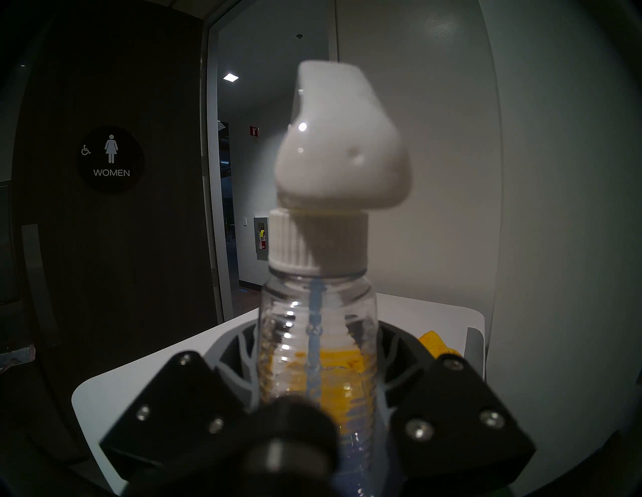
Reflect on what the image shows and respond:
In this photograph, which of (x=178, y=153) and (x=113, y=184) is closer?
(x=113, y=184)

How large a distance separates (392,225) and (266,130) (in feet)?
9.946

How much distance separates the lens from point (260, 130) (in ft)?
10.535

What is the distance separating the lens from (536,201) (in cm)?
28.5

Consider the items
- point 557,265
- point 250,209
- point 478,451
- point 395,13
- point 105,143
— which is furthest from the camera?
point 250,209

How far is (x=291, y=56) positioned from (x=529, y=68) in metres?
2.523

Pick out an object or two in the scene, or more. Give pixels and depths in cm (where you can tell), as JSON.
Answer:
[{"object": "WOMEN sign", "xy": [111, 159], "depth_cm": 90.3}, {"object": "bottle", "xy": [317, 312], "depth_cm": 7.9}, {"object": "white trigger nozzle", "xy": [341, 146]}]

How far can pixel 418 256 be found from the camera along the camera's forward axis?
2.154 feet

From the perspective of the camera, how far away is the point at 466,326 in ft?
1.508

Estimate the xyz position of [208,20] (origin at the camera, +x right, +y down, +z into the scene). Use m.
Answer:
(-0.653, -1.339, 1.135)

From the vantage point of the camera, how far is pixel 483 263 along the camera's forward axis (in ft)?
1.828

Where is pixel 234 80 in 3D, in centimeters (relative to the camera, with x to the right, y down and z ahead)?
(-95.7, -190.0, 250.0)

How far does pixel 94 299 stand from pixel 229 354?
4.037 feet

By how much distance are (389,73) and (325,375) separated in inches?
30.77

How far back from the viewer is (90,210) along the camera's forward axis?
852mm

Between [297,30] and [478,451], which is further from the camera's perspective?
[297,30]

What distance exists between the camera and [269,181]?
3.271 metres

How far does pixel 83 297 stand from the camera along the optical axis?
84.3 centimetres
